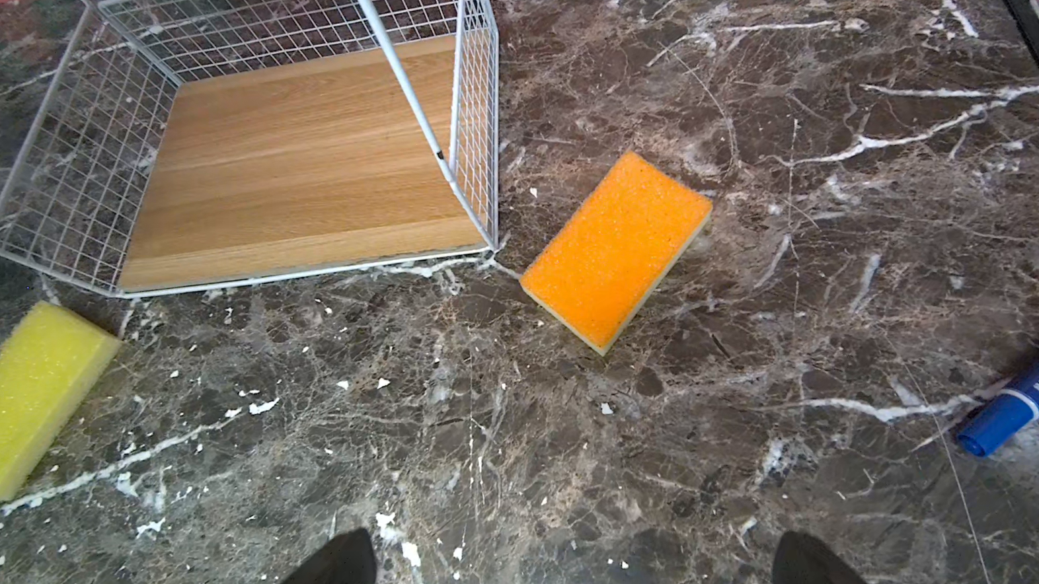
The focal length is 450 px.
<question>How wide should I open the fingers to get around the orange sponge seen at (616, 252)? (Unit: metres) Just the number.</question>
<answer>0.071</answer>
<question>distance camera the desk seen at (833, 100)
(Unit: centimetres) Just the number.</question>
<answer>32.3</answer>
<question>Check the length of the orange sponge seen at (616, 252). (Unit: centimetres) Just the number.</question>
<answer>11.5</answer>
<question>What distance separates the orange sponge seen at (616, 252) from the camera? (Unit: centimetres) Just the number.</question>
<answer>28.4</answer>
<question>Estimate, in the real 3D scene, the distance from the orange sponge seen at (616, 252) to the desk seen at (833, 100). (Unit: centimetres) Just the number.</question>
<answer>19.9</answer>
